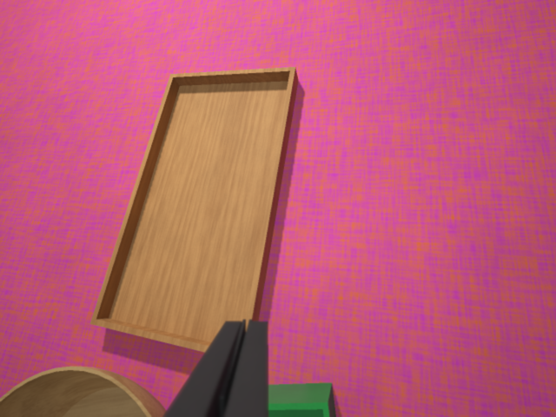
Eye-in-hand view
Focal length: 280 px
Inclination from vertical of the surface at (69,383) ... 28°
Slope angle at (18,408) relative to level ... 67°
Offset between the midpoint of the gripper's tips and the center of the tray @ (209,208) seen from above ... 10.7 cm
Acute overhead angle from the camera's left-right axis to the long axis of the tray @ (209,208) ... 81°
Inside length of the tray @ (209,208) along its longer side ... 18.5 cm
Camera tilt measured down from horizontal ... 67°
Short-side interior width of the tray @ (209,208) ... 9.8 cm
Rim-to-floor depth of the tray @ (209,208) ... 1.0 cm
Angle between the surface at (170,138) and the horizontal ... 0°
